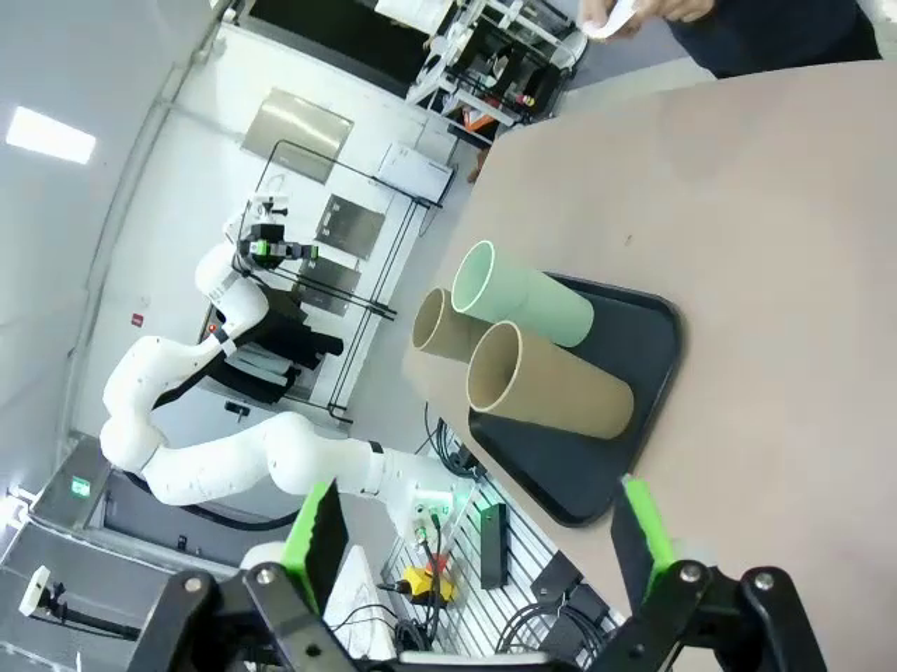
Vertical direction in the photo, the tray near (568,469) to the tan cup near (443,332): up.
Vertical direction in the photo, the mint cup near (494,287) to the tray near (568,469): down.
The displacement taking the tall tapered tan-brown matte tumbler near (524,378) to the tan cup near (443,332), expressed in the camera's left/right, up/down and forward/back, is 7 cm left, 5 cm up and 18 cm forward.
